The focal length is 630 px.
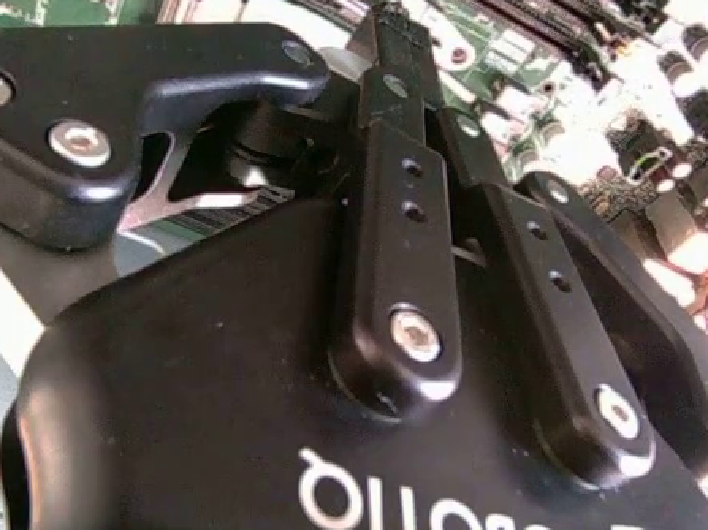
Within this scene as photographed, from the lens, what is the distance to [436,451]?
0.062m

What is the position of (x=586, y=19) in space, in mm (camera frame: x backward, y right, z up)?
(-187, 68, 72)

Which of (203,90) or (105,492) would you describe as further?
(203,90)

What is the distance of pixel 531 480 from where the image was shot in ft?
0.212

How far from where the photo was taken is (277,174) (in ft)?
0.348

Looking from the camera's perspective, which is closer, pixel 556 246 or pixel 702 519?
pixel 702 519

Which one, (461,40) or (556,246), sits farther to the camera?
(461,40)

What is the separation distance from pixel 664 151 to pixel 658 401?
0.141 metres

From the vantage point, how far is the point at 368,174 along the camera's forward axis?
86 mm

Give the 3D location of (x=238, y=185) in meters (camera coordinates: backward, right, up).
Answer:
(-0.105, -0.019, 0.013)

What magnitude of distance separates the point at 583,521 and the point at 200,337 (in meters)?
0.042

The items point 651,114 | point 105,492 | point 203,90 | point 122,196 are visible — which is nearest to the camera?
point 105,492

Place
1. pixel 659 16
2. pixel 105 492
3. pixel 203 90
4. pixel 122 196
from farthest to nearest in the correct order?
pixel 659 16 > pixel 203 90 > pixel 122 196 > pixel 105 492

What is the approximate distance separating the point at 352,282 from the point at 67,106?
0.039 metres

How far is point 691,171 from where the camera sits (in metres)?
0.230

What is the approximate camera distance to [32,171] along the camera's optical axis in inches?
2.51

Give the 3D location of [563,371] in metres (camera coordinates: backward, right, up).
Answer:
(-0.071, 0.023, -0.012)

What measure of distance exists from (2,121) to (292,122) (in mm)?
48

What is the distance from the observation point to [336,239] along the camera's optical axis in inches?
3.19

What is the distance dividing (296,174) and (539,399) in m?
0.056

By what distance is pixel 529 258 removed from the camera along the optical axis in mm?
86

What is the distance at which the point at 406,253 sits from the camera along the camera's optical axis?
75mm

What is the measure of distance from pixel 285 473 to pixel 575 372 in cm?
3.6
